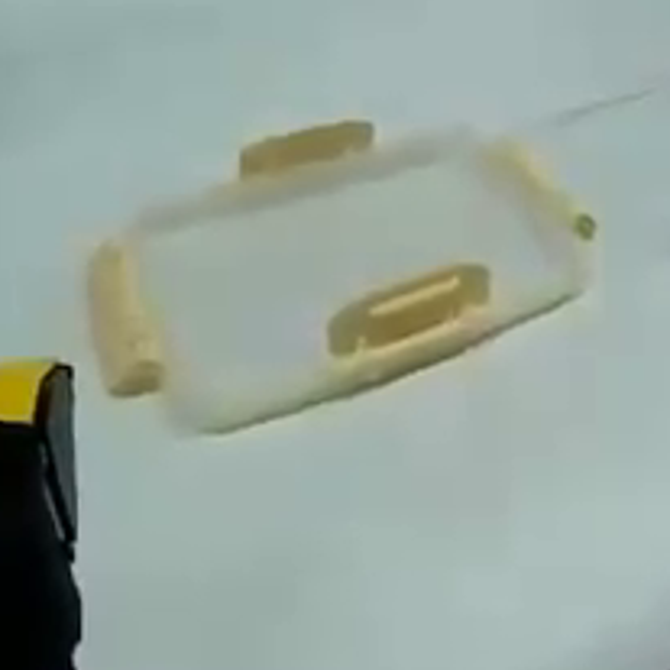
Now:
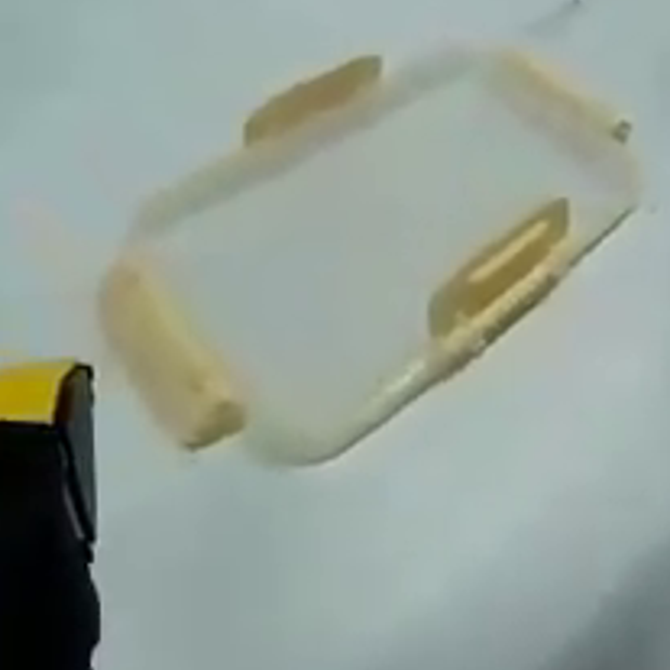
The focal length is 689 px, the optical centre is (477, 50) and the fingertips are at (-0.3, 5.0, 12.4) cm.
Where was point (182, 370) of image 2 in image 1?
[127, 332]
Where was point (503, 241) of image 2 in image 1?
[410, 285]
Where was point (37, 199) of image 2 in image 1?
[65, 186]
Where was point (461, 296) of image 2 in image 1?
[362, 324]
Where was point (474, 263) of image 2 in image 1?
[376, 298]
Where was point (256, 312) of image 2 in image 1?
[207, 308]
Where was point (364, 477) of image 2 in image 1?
[254, 454]
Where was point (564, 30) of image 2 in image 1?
[567, 130]
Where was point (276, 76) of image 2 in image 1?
[293, 129]
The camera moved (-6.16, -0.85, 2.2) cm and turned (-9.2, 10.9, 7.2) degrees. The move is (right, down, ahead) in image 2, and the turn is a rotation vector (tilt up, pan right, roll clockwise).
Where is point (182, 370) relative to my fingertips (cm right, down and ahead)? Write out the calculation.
Same point in image 1: (127, 332)
Lens distortion: too large to triangulate
Depth ≈ 16.4 cm
Right of the camera ≈ -8.2 cm
Down from the camera ≈ 8.9 cm
From the fingertips = (right, down, depth) - fingertips = (-8.2, 8.9, 16.4) - (-0.3, 5.0, 12.4) = (-7.9, 3.9, 4.0) cm
Is that point where the fingertips would close? no
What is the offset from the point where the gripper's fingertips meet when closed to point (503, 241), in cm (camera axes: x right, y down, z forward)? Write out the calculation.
Same point in image 1: (410, 285)
Lens distortion: small
With the camera's turn undone = (410, 285) rotated by (9.2, -10.9, -7.2) degrees = (303, 187)
Shift in x = 303 - 503 = -200 px
Pixels from centre = 303 - 477 = -174 px
Depth = (focal length × move right - pixels from centre × move ahead) / shift = (689 × (-6.16) - (-174) × 2.2) / (-200) = (-4244.24 - (-382.8)) / (-200) = -3861.44 / (-200) = 19.3 cm
Right of the camera ≈ 0.7 cm
Down from the camera ≈ 5.5 cm
From the fingertips = (right, down, depth) - fingertips = (0.7, 5.5, 19.3) - (-0.3, 5.0, 12.4) = (1.0, 0.5, 6.9) cm
Is that point where the fingertips would close? no
